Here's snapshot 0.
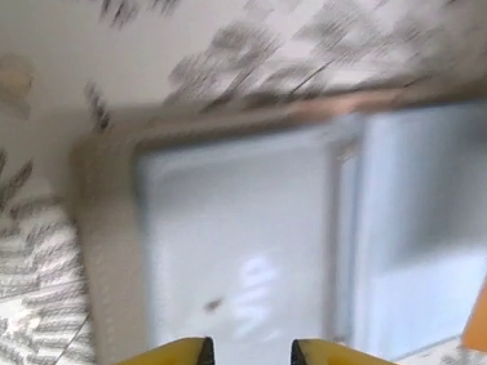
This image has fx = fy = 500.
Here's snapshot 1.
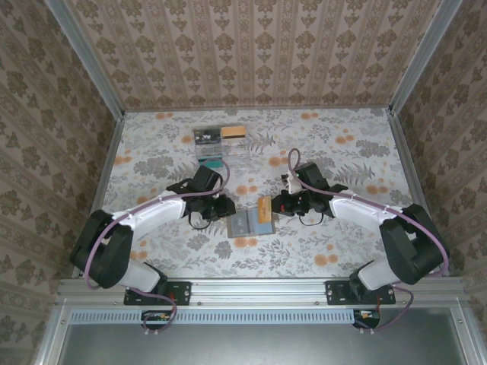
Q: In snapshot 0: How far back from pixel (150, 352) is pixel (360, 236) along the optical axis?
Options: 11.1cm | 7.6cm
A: 7.6cm
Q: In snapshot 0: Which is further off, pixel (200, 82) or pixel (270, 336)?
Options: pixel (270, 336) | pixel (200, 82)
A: pixel (270, 336)
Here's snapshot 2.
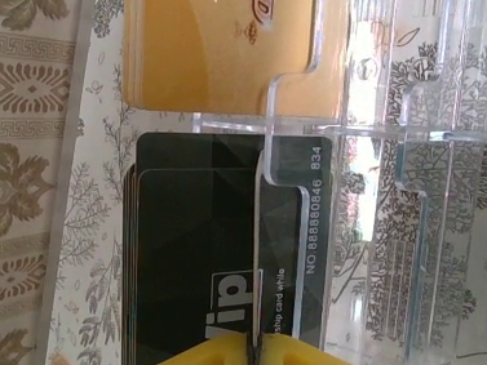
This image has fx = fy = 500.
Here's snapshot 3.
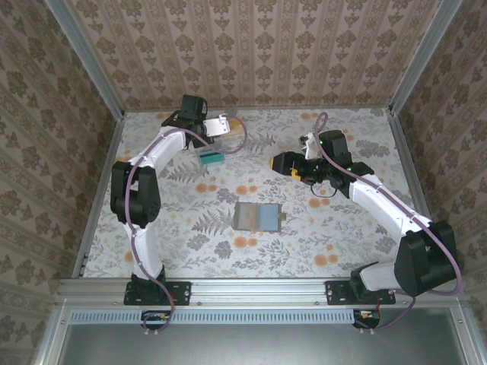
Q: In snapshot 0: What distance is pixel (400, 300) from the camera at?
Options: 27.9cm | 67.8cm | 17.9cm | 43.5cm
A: 17.9cm
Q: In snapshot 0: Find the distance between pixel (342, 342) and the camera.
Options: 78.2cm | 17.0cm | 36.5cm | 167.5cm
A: 17.0cm
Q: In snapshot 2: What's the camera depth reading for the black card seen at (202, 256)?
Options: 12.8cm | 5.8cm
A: 12.8cm
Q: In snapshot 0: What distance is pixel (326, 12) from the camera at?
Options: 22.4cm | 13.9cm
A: 13.9cm
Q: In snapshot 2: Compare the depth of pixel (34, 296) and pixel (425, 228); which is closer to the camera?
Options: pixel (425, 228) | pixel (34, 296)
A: pixel (425, 228)
